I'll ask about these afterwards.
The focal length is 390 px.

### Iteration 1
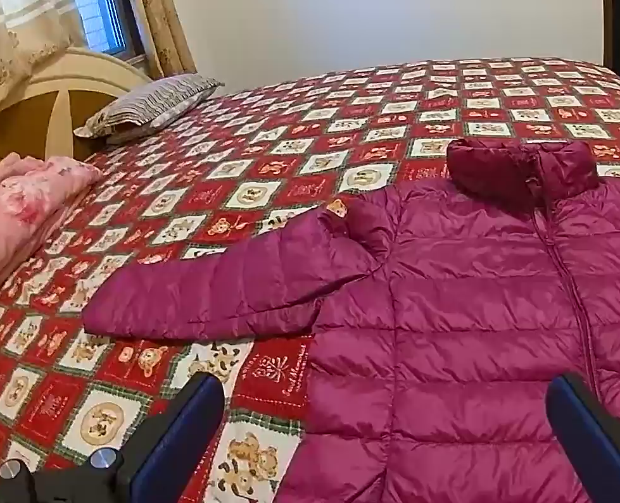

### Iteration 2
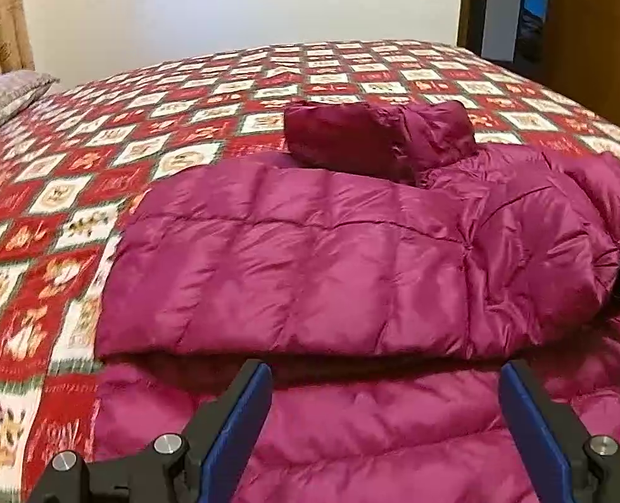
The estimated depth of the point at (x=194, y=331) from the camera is 0.17 meters.
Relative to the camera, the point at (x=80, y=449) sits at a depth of 0.16 meters.
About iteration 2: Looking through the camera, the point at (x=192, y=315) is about 0.18 meters away.
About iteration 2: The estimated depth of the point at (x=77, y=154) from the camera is 0.50 meters.
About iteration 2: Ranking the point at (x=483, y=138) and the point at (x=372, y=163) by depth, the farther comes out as the point at (x=483, y=138).
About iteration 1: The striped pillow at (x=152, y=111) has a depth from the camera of 1.24 meters.
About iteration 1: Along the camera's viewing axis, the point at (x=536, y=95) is 0.70 meters out.
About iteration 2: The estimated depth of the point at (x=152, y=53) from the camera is 1.74 meters.
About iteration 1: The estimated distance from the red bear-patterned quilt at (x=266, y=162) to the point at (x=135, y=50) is 1.50 meters.
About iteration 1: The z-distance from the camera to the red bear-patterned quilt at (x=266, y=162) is 0.69 meters.
